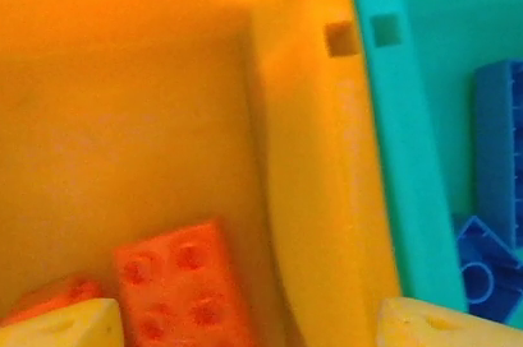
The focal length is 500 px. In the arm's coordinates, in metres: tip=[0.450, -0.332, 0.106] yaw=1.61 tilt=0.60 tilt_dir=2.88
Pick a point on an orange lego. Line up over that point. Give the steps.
Orange lego: pixel (191, 319)
Where the gripper would land: (209, 276)
Error right in the image ≈ -0.006 m
Error up in the image ≈ -0.013 m
Image right, in the arm's axes = (cos(yaw), sin(yaw)) = (cos(1.61), sin(1.61)) = (-0.039, 0.999)
Image up, in the arm's axes = (-sin(yaw), cos(yaw)) = (-0.999, -0.039)
Move = error right × image right + error up × image up = -0.006 × (-0.039, 0.999) + (-0.013) × (-0.999, -0.039) = (0.013, -0.005) m
New position = tip + move = (0.450, -0.332) + (0.013, -0.005) = (0.463, -0.337) m
Distance to move = √(0.013² + (-0.005)²) = 0.014 m
Lined up before the move (within 0.02 m)? 0.014 < 0.02, so yes
